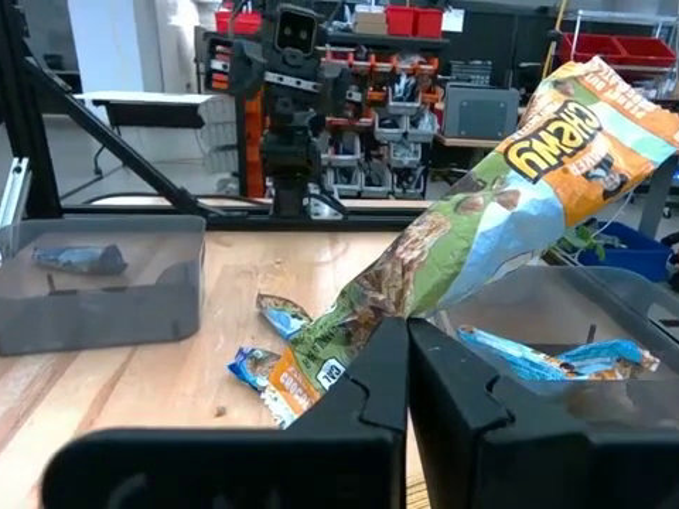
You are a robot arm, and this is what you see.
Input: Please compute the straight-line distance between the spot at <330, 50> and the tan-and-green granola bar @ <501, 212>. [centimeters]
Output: 218.9
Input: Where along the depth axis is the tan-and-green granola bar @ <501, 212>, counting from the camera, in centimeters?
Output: 11.2
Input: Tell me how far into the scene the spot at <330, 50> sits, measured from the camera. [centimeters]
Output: 209.3
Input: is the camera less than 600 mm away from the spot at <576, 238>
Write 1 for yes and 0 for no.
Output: 1
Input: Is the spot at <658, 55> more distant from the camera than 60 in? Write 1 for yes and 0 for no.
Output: 1
